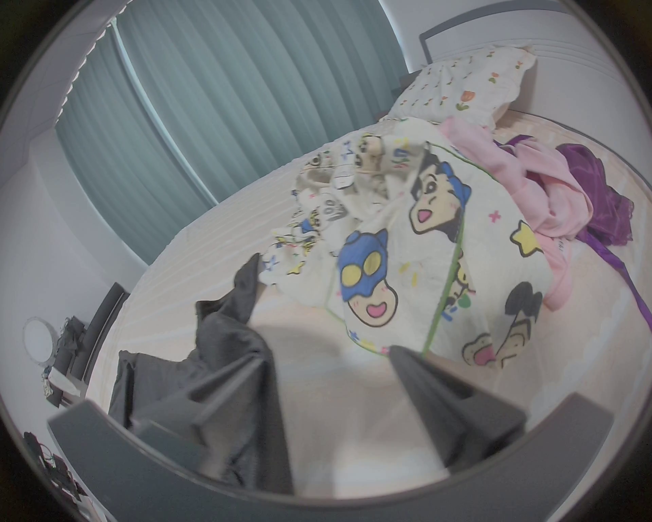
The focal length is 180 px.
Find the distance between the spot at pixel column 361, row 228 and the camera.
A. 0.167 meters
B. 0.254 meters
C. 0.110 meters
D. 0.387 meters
C.
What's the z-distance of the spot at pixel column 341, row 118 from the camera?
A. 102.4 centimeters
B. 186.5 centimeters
A.
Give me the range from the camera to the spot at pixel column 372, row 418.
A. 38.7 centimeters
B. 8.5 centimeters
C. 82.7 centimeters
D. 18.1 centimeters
B.
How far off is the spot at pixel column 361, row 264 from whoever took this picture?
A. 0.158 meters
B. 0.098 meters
B.
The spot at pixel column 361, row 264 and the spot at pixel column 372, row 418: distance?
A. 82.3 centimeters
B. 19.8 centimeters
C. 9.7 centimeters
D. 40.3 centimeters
C.
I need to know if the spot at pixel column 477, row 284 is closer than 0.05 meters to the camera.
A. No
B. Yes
A.
